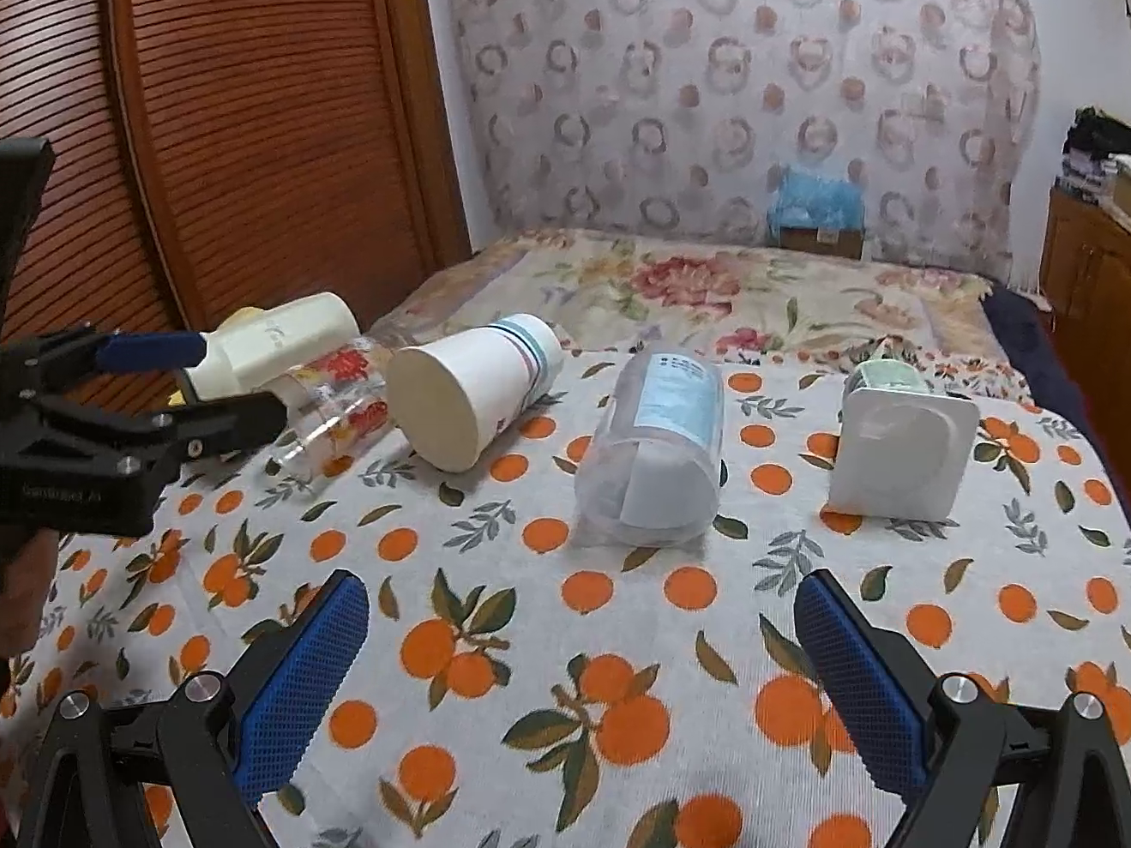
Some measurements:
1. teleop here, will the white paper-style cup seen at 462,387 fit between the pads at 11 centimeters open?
Yes
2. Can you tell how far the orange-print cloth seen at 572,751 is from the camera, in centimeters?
About 15 centimeters from the camera.
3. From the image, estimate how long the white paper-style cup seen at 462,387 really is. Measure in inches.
It measures roughly 4 inches.
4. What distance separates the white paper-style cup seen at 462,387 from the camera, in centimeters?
Close to 24 centimeters.
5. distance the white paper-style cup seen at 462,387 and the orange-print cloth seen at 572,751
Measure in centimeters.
The distance is about 16 centimeters.
